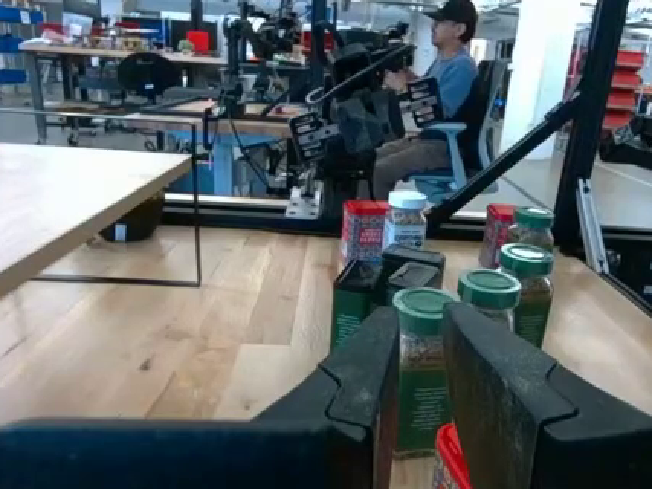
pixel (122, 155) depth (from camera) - 51.4 centimetres
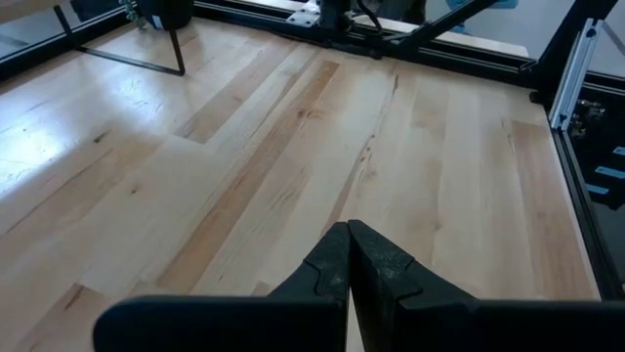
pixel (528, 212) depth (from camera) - 33.0 centimetres
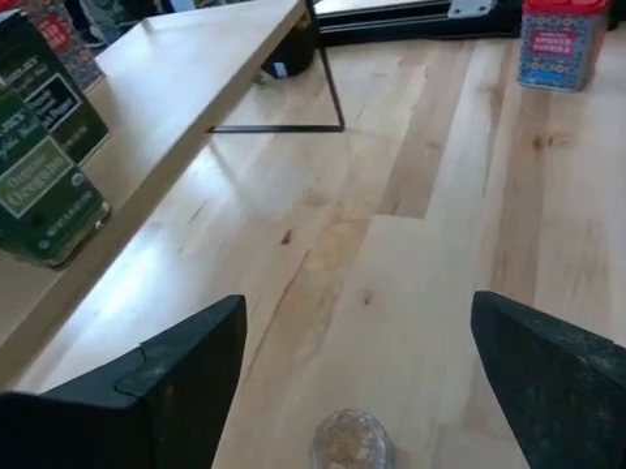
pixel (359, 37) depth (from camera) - 61.1 centimetres
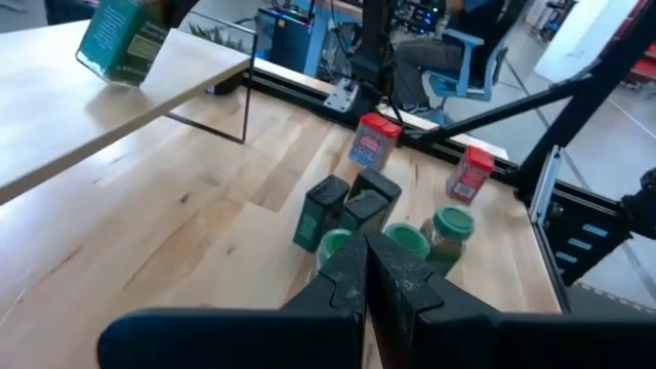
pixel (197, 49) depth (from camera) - 43.9 centimetres
